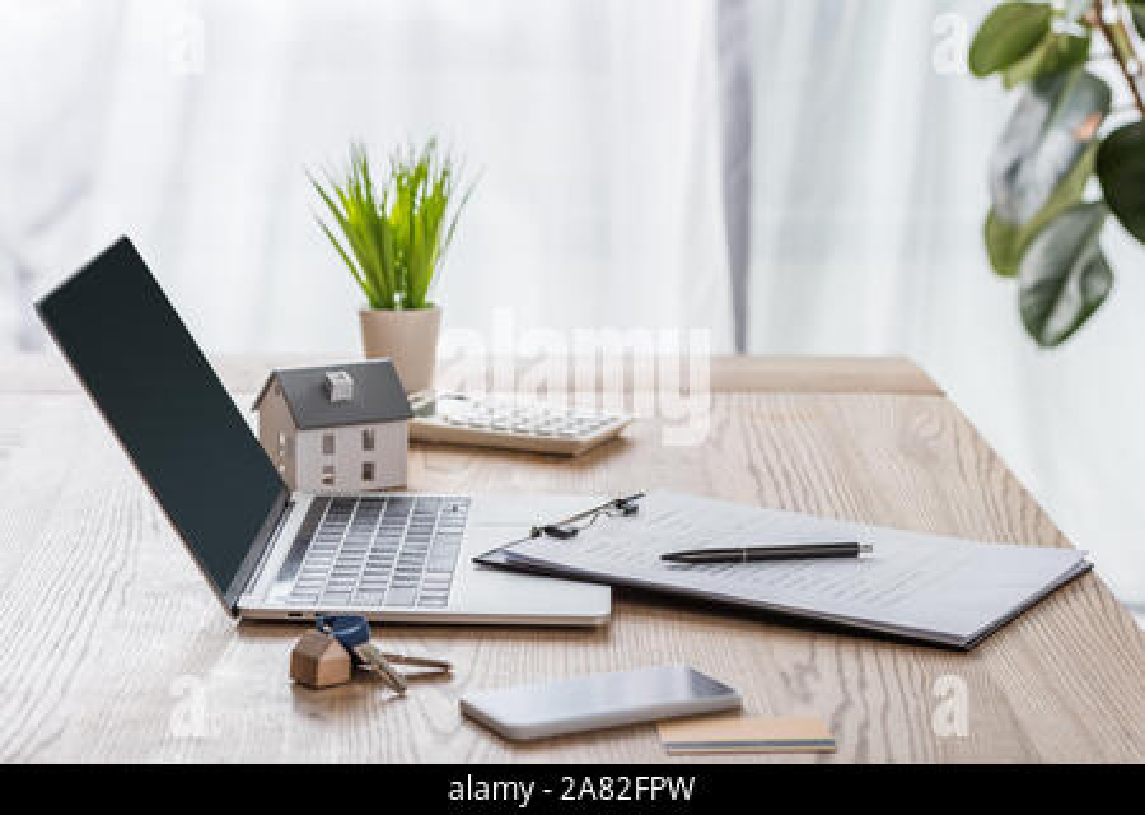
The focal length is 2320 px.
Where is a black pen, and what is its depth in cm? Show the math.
Pixel: (772, 553)
Edge pixels: (660, 559), (874, 548)
Span in the image = √((874 - 660)² + (559 - 548)²) = 214 px
Real span ≈ 12.5 cm
Distance from the camera = focal length · real span / span in the image = 2320 · 12.5 / 214 = 135.5 cm
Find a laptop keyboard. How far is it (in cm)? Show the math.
Pixel: (375, 553)
Edge pixels: (281, 569), (461, 536)
Span in the image = √((461 - 281)² + (569 - 536)²) = 183 px
Real span ≈ 10.8 cm
Distance from the camera = focal length · real span / span in the image = 2320 · 10.8 / 183 = 136.9 cm
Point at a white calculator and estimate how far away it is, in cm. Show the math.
Pixel: (512, 424)
Edge pixels: (413, 418), (627, 426)
Span in the image = √((627 - 413)² + (426 - 418)²) = 214 px
Real span ≈ 15.8 cm
Distance from the camera = focal length · real span / span in the image = 2320 · 15.8 / 214 = 171.3 cm
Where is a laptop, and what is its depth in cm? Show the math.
Pixel: (255, 497)
Edge pixels: (36, 309), (586, 625)
Span in the image = √((586 - 36)² + (625 - 309)²) = 634 px
Real span ≈ 36.3 cm
Distance from the camera = focal length · real span / span in the image = 2320 · 36.3 / 634 = 132.8 cm
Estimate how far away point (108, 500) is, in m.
1.50
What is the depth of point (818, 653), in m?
1.23
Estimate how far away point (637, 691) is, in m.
1.16
